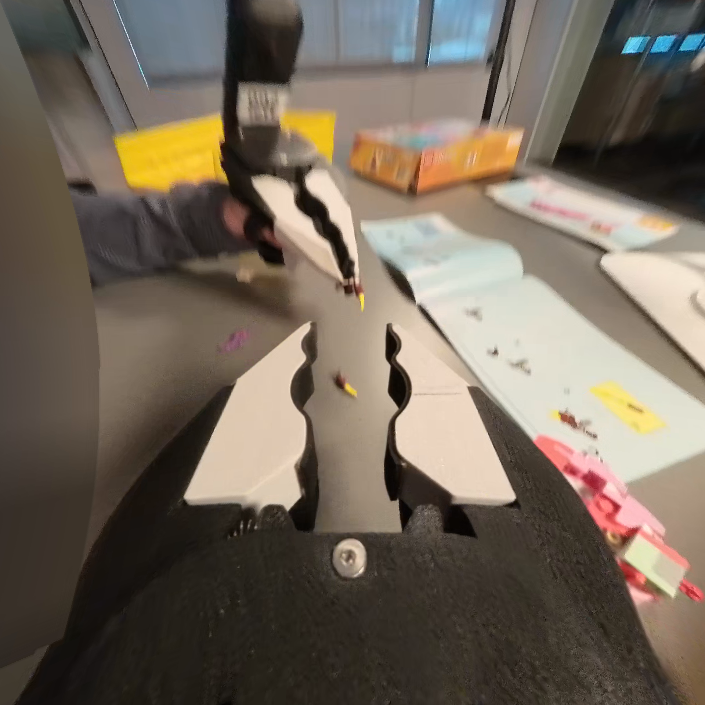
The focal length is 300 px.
Q: Okay, the spot at pixel [569, 451] versus the spot at pixel [617, 3]: which one's closer to the camera?
A. the spot at pixel [569, 451] B. the spot at pixel [617, 3]
A: A
Q: camera to the spot at pixel [364, 451] distance pls
A. 12.5 centimeters B. 18.8 centimeters C. 42.5 centimeters D. 28.3 centimeters
A: B
Q: Compare the spot at pixel [271, 271] with the spot at pixel [274, 614]: which one is closer to the camera?
A. the spot at pixel [274, 614] B. the spot at pixel [271, 271]
A: A
